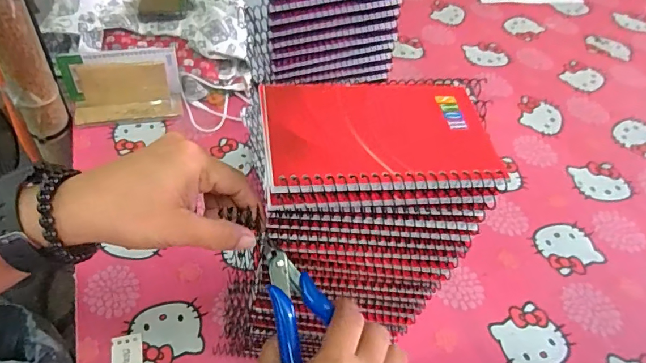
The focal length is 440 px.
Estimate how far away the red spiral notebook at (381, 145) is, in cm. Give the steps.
Edge pixels: (264, 139), (488, 134)
Actual size ~ 13.5 cm
Size in the image = sqrt((488 - 264)**2 + (139 - 134)**2) = 224 px
Distance = focal length * actual size / size in the image = 440 * 13.5 / 224 = 26.5 cm
